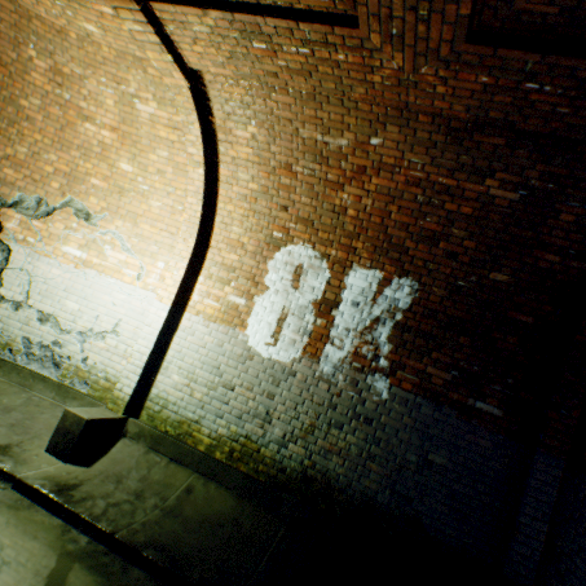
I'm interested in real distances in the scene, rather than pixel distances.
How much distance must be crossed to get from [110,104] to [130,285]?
2508 millimetres

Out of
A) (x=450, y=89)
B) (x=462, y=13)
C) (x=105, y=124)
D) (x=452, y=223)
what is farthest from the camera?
(x=105, y=124)

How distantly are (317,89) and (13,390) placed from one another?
5.53 meters

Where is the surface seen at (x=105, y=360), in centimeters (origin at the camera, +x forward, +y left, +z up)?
(603, 267, -96)

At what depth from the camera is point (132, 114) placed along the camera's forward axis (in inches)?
224

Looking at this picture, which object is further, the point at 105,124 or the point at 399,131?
the point at 105,124

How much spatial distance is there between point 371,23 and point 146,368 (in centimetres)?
479

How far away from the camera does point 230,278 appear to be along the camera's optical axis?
19.2ft

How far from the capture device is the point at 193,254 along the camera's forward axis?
19.3 ft

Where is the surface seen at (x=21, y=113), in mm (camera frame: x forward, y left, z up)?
(5966, 3827, 2546)

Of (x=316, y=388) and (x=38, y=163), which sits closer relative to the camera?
(x=316, y=388)

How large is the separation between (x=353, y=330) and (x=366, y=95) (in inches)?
107

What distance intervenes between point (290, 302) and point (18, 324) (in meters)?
4.04

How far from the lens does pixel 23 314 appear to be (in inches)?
245

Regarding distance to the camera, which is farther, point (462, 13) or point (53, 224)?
point (53, 224)

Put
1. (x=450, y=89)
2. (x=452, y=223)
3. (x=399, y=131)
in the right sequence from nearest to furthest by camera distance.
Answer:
(x=450, y=89)
(x=399, y=131)
(x=452, y=223)

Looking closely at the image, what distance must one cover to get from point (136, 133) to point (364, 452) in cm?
520

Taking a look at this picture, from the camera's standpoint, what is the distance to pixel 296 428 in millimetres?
5173

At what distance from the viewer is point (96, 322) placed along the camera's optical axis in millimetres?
6168

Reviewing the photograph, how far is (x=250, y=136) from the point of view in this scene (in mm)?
5137

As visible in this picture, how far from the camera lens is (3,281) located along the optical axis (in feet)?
20.5

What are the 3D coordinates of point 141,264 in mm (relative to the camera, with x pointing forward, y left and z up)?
(6238, 2236, 426)

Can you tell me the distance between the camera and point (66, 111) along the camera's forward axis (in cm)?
591
